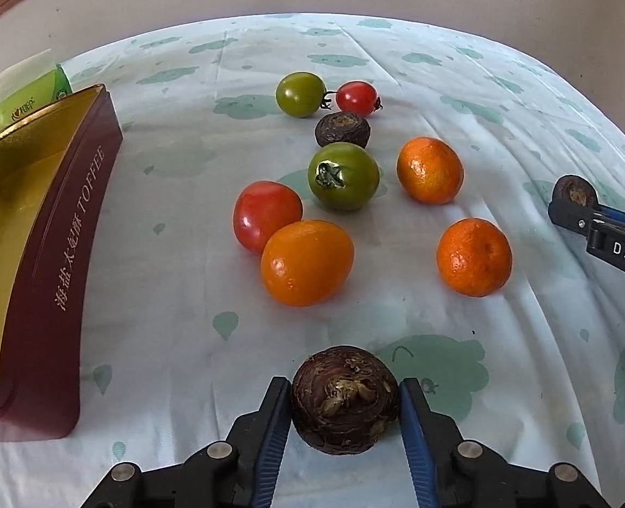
<question>Quick one: depth of the surface at (579, 175)? Tell me briefly.</question>
<answer>I'd estimate 24.3 centimeters.</answer>
<question>Judge whether the surface at (294, 45) lies more than 70 centimeters away from the camera. Answer yes or no.</question>
<answer>No.</answer>
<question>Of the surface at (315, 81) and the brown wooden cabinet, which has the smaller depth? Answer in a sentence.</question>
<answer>I can't find the brown wooden cabinet in this picture.</answer>
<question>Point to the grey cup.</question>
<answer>The camera can't see the grey cup from here.</answer>
